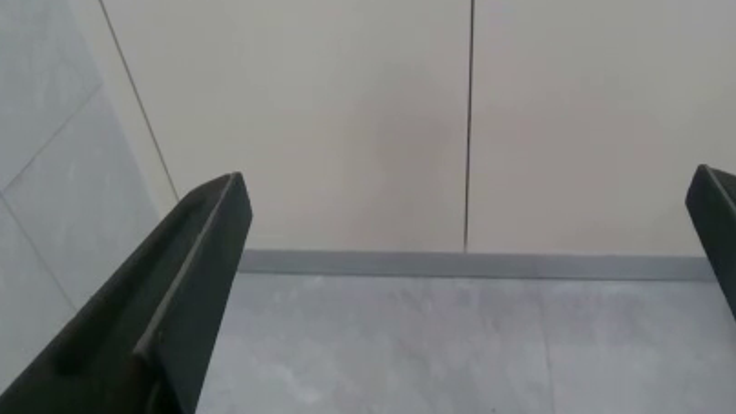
nearer the camera? point (455, 95) or point (351, 228)
Format: JSON
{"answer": "point (455, 95)"}
Point (581, 241) is how far from the camera? (in centimeters) Format: JSON
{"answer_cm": 85.3}
Tell me how far into the scene point (66, 172) sits, measured from the camera. (in centimeters) Format: JSON
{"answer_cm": 66.7}
Could you check if point (66, 11) is closer to the camera than 150 centimeters? Format: JSON
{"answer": true}
For this image, is point (369, 208) less than 66 centimeters away from the camera? Format: JSON
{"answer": false}
